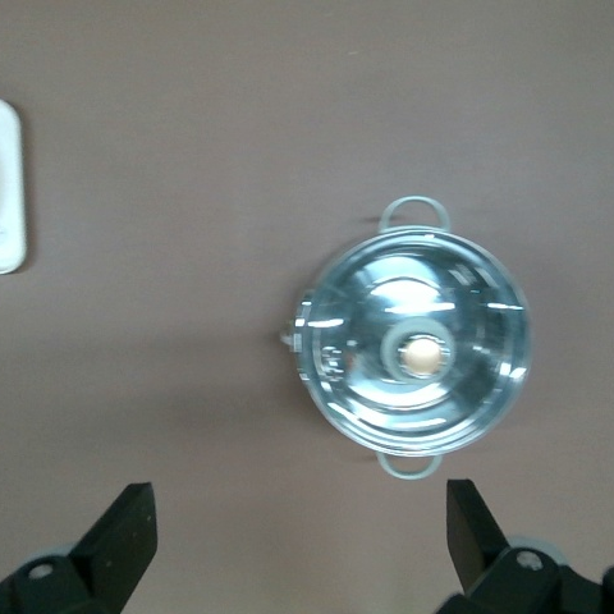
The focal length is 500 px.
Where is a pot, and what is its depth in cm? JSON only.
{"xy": [409, 333], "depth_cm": 47.7}
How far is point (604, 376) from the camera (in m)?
0.654
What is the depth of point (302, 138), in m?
0.622
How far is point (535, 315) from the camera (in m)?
0.646
